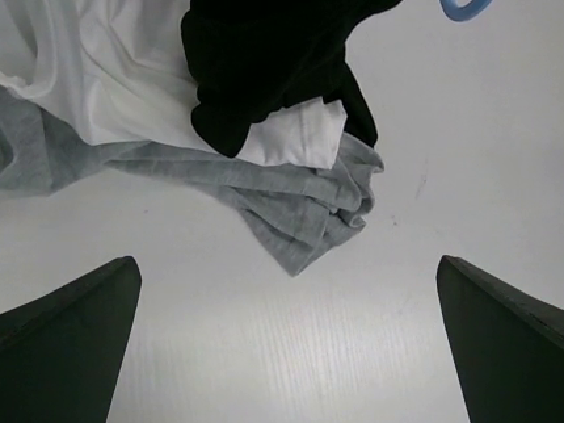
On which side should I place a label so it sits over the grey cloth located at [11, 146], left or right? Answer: Left.
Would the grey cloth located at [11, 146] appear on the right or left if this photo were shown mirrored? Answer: Right.
